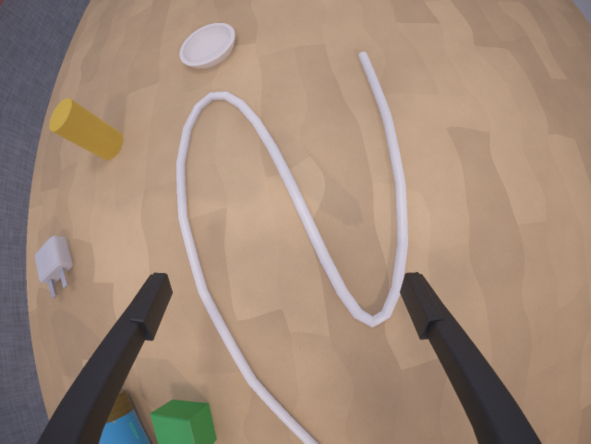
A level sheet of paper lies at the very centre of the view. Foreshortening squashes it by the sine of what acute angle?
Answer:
approximately 76°
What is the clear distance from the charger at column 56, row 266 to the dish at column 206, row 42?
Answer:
approximately 181 millimeters
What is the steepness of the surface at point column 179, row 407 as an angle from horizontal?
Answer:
approximately 90°
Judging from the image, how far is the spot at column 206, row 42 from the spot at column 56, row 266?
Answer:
approximately 228 millimeters
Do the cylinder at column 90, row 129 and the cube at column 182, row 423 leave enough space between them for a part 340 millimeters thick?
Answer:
no
